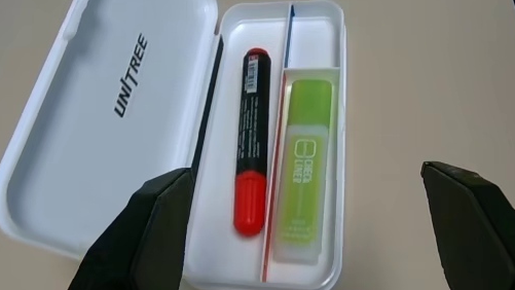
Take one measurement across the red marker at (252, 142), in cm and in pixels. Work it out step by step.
Physical size ~ 1.7 cm
Edges: (237, 141), (267, 143)
Size in the image = sqrt((267 - 237)**2 + (143 - 141)**2) = 30 px
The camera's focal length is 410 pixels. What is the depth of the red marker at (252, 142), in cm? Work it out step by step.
Distance from the camera = focal length * physical size / size in the image = 410 * 1.7 / 30 = 23.2 cm
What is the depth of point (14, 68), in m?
0.31
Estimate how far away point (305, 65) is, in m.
0.27
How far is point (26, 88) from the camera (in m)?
0.29
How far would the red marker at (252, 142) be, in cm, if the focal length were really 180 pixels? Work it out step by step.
Distance from the camera = focal length * physical size / size in the image = 180 * 1.7 / 30 = 10.2 cm
